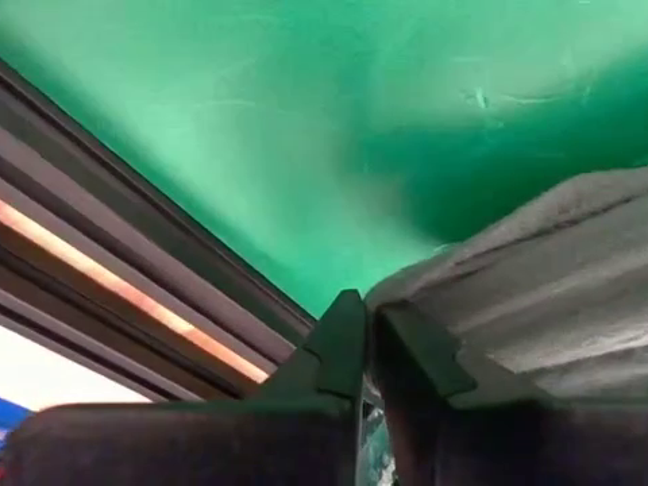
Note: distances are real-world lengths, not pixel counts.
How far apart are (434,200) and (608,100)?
0.143 feet

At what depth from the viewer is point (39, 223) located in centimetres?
11.5

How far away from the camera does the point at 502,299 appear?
0.116m

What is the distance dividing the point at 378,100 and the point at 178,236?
0.068 m

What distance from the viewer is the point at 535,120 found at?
99 mm

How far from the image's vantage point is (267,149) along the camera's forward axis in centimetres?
10.7

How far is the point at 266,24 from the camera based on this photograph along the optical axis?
8.7 centimetres

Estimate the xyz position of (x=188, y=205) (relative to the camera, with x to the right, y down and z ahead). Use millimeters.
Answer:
(-37, -10, 121)

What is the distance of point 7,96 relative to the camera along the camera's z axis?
0.098 metres

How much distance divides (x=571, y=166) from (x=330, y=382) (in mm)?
83

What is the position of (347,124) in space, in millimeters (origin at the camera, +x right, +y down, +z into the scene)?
(5, -27, 102)

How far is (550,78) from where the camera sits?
9.2 centimetres

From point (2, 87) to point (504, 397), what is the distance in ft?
0.386

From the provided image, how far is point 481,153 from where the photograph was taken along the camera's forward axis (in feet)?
0.345

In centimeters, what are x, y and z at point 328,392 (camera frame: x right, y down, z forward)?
(0.1, 2.0, 6.0)

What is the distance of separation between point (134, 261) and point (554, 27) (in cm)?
11.7

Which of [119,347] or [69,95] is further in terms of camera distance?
[119,347]

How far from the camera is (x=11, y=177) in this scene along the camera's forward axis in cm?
10.6

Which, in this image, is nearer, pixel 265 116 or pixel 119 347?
pixel 265 116

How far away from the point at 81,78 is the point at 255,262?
0.218 ft
